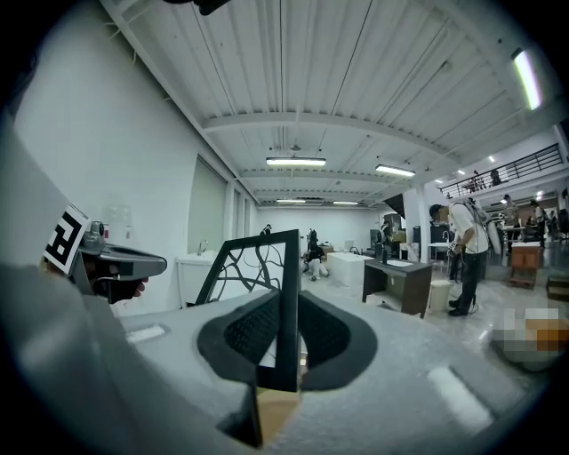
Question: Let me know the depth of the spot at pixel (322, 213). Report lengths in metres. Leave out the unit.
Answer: 5.208

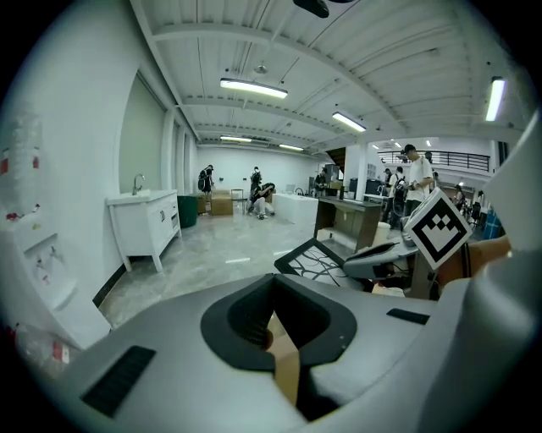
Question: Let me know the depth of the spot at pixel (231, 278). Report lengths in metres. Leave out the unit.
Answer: 1.165

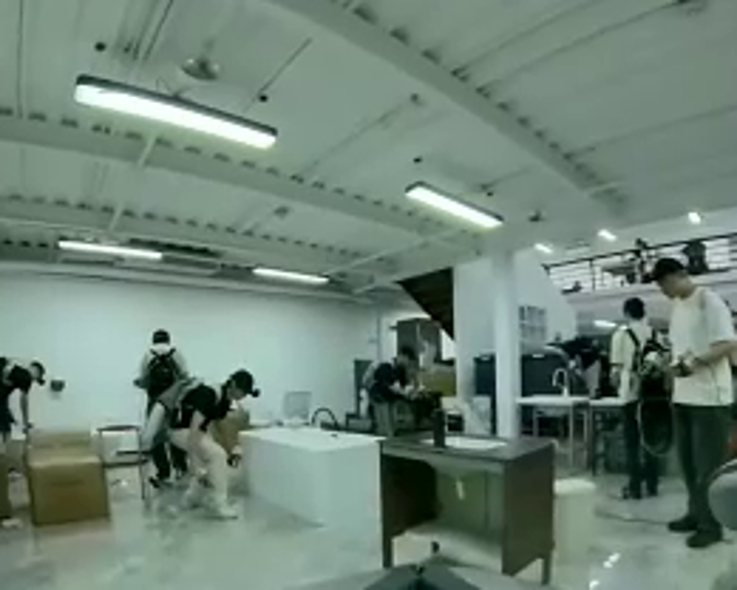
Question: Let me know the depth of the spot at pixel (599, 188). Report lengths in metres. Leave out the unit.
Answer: 3.626

